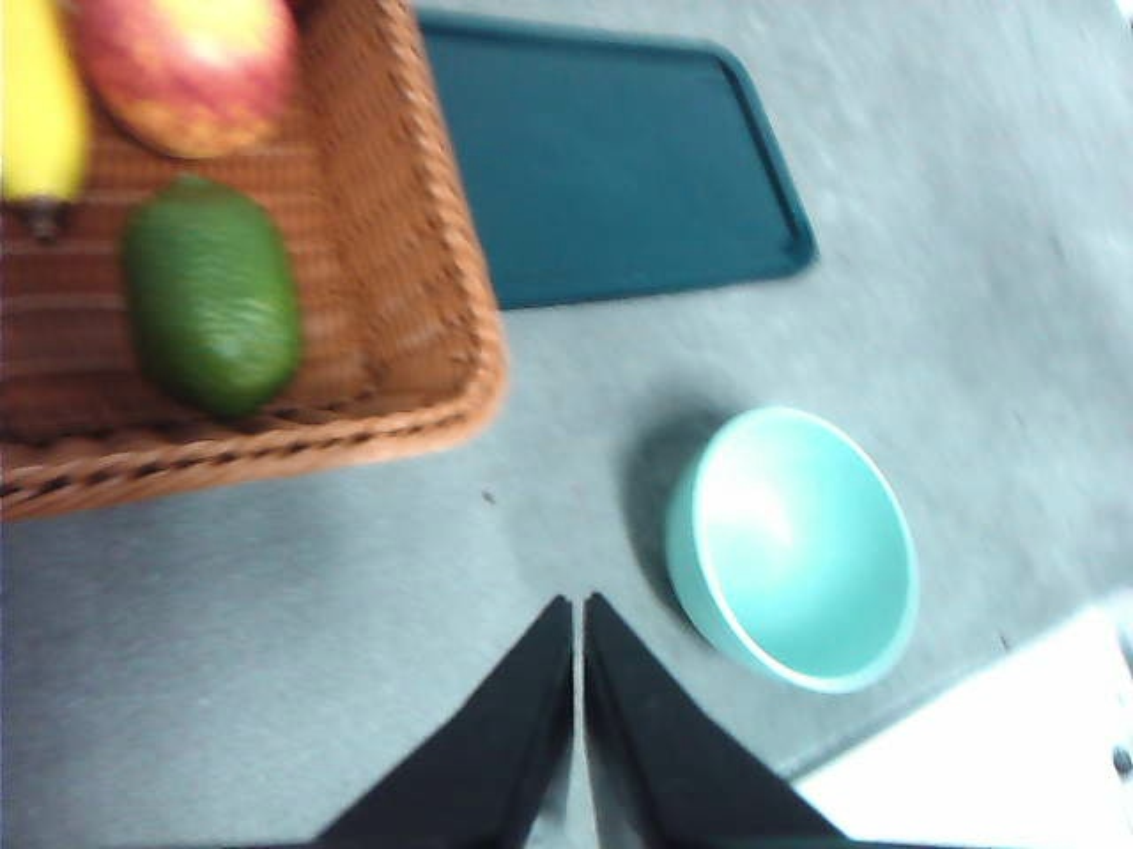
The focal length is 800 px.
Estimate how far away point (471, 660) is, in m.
0.313
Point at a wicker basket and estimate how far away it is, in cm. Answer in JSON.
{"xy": [416, 266], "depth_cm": 31.2}
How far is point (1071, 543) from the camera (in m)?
0.527
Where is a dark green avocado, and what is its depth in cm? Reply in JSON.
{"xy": [215, 296], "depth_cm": 25.2}
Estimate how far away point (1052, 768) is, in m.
0.447
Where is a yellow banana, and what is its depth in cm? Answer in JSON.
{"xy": [39, 105], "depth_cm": 25.8}
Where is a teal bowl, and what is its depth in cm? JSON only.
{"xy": [792, 543], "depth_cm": 41.1}
